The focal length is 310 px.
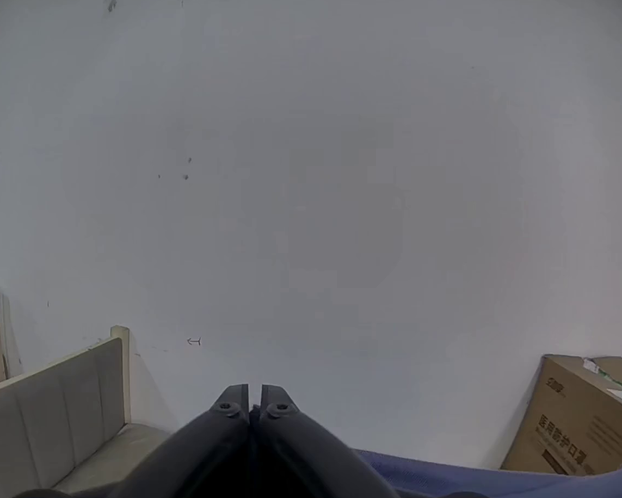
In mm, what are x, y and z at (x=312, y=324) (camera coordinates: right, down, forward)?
(9, 231, 930)

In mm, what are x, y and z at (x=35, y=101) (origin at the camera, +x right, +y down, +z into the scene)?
(-1282, -741, 953)

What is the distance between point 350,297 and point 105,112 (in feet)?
3.728

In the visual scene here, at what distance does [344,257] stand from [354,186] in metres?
0.214

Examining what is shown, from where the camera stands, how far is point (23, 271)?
3.158 feet

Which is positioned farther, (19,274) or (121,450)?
(19,274)

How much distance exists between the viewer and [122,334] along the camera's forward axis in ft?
3.055

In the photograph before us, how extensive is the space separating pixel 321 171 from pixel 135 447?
3.662 ft

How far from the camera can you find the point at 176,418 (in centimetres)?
95.2

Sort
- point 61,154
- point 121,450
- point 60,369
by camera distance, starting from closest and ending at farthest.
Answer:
1. point 60,369
2. point 121,450
3. point 61,154

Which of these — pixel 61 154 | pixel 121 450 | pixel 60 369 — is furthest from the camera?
pixel 61 154

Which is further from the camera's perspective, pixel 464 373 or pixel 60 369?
pixel 464 373

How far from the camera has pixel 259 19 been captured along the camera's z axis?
36.04 inches

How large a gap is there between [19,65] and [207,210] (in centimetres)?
153.2

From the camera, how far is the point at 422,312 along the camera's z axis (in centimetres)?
91.7

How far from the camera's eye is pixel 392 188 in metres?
0.913

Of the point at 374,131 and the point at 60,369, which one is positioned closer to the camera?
the point at 60,369

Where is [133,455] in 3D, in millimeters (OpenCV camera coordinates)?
(-557, 696, 752)

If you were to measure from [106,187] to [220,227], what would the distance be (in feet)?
1.585

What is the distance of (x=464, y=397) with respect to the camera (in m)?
0.917

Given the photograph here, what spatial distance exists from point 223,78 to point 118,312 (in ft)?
3.019

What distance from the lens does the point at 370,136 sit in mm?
912

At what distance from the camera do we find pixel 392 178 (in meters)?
0.912
